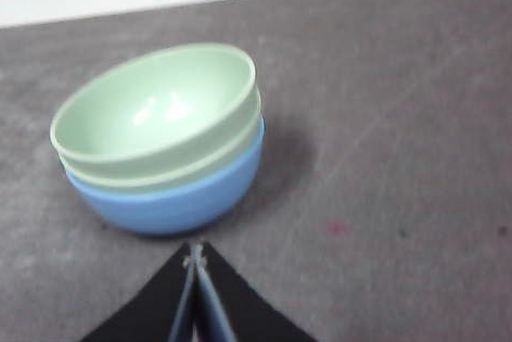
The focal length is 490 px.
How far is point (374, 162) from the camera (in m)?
0.351
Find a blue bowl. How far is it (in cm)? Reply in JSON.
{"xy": [183, 207], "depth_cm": 28.5}
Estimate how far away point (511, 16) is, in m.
0.494
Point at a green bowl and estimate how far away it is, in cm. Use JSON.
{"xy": [167, 108], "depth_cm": 39.8}
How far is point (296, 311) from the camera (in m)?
0.262
